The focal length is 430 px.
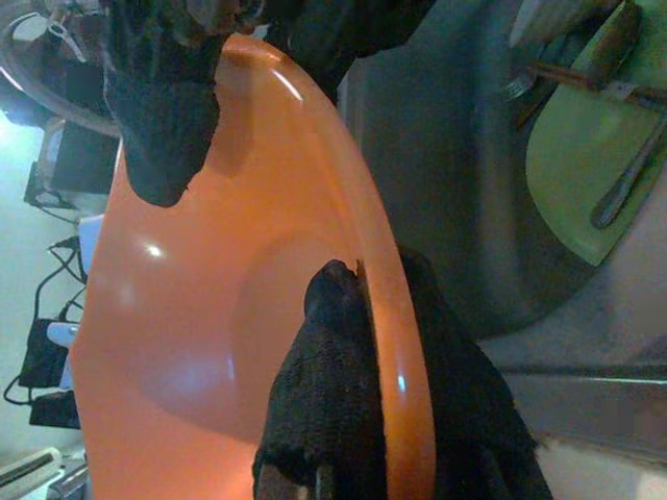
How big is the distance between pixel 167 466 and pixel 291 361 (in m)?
0.16

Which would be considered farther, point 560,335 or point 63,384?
point 63,384

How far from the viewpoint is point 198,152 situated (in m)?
0.11

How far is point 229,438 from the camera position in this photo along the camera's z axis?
0.19 meters

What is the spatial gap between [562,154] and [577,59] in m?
0.09

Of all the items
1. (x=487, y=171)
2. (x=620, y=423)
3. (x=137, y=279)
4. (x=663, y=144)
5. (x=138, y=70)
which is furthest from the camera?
(x=487, y=171)

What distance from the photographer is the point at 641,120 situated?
1.024 ft

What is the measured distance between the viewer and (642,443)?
4.25 inches

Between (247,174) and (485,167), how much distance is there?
39.8cm

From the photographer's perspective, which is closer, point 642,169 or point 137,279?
point 137,279

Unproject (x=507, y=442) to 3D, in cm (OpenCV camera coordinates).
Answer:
(2.3, 2.5, 5.6)

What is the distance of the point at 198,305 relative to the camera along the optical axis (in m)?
0.19

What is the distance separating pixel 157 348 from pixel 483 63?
489 millimetres

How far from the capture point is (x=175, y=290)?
0.20 metres

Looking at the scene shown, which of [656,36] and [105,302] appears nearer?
[105,302]

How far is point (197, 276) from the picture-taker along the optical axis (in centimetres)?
19.0

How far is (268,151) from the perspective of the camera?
12.3 cm

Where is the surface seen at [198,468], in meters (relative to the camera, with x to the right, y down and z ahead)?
(-0.060, 0.092, 0.184)

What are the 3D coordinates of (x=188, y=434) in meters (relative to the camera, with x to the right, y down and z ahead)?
(-0.067, 0.081, 0.191)

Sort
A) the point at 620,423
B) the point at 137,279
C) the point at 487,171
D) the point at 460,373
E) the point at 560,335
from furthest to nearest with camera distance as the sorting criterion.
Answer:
the point at 487,171 > the point at 137,279 > the point at 560,335 > the point at 620,423 > the point at 460,373

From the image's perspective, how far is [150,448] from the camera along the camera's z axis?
190 mm

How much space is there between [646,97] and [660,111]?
0.66 inches

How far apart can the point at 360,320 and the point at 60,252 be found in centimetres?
52.7
